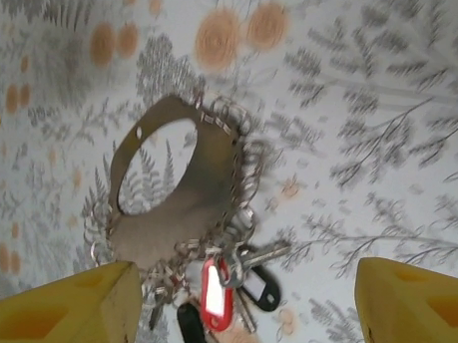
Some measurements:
So how long's the red key? Tell me briefly. Answer: The maximum extent of the red key is roughly 1.5 inches.
